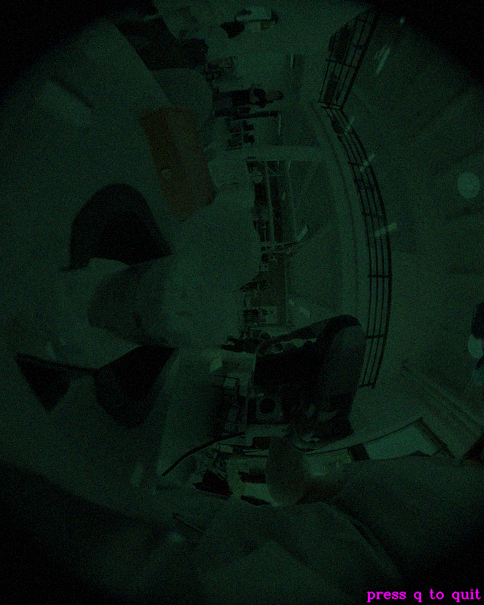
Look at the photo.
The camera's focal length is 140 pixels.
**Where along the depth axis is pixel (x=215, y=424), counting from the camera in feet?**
7

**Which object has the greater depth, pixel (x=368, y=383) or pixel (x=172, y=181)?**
pixel (x=368, y=383)

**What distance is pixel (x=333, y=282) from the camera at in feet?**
10

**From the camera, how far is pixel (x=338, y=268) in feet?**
8

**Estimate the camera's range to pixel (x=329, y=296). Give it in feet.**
11

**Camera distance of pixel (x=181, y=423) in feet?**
4

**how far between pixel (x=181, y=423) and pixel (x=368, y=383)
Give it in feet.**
13

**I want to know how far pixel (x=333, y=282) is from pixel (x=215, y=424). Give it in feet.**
13

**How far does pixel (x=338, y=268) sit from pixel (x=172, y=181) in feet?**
9

